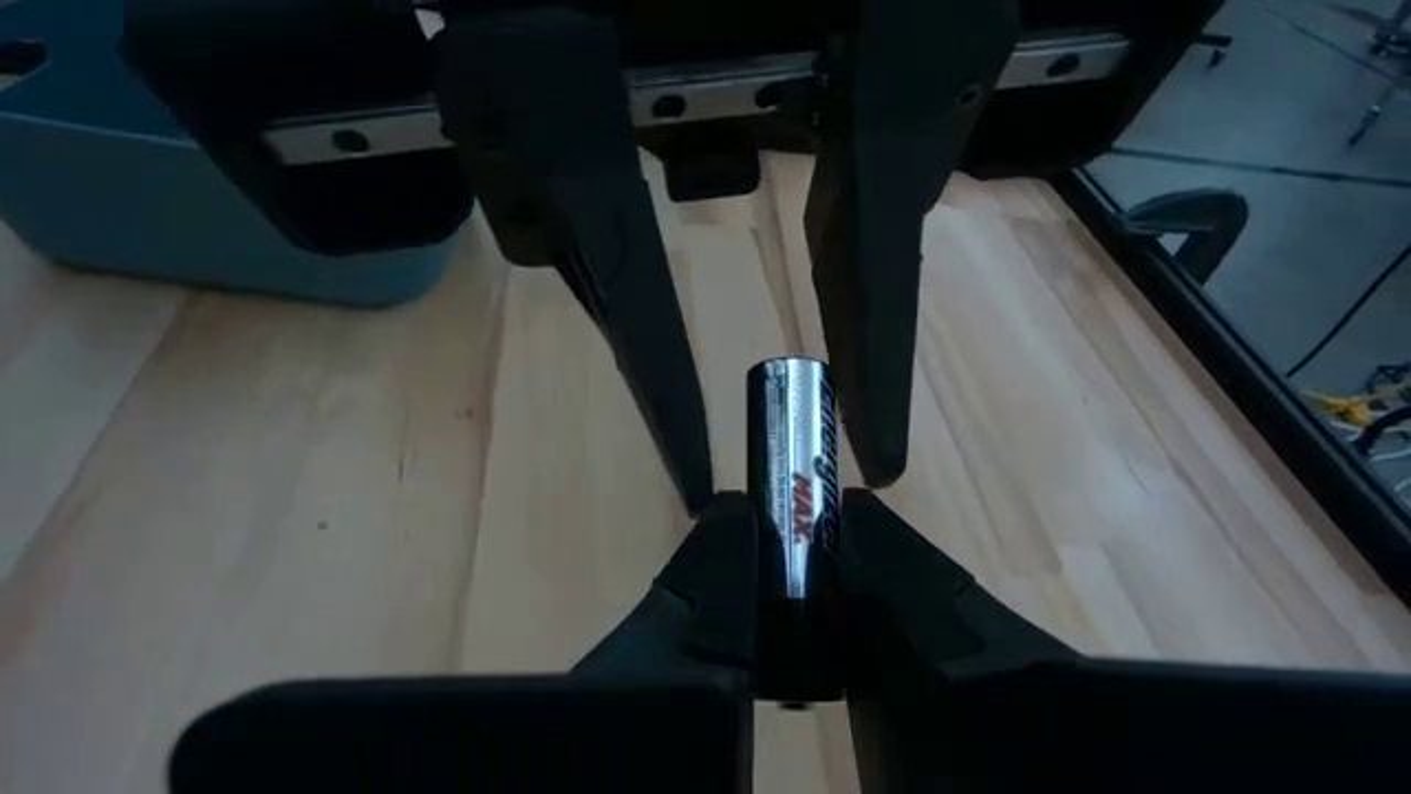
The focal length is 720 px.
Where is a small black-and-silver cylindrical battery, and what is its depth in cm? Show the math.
Location: (796, 495)
Endpoints: (789, 358), (801, 701)
Apparent size = √((801 − 789)² + (701 − 358)²) = 343 px
Real size ≈ 4.9 cm
Depth = focal length × real size ÷ apparent size = 720 × 4.9 ÷ 343 = 10.3 cm
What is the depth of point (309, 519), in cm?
25.0
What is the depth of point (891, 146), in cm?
11.8
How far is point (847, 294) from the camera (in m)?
0.122
